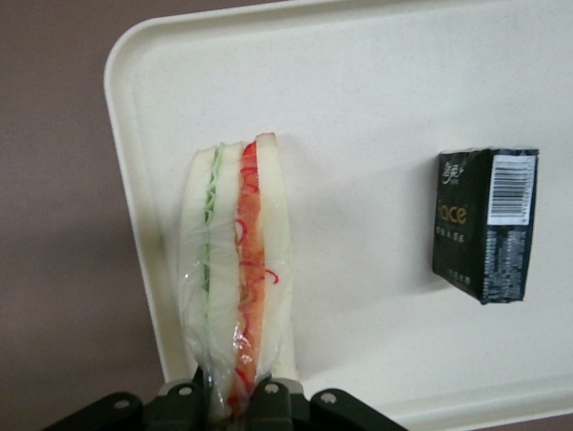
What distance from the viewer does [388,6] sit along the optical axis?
209 millimetres

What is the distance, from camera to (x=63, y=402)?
227mm

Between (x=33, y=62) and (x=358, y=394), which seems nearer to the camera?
(x=33, y=62)

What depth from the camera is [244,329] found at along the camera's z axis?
0.13 metres

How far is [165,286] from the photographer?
219mm

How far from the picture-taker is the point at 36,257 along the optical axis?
0.22m

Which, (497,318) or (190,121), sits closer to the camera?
(190,121)

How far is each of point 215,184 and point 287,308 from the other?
0.07 meters

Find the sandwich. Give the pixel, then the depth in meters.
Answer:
[235,272], 0.141 meters

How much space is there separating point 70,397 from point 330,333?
0.17 m

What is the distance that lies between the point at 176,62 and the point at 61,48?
0.212 ft

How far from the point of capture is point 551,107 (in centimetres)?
22.1

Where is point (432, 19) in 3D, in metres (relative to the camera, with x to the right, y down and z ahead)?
(0.085, -0.114, 0.211)

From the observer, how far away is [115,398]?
108 millimetres

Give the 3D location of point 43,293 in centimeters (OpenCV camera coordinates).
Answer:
(-14.9, 4.8, 21.8)

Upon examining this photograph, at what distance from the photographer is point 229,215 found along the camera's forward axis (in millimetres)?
155

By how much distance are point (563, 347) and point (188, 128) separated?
0.920ft

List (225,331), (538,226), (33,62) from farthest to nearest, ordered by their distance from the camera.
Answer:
(538,226), (33,62), (225,331)
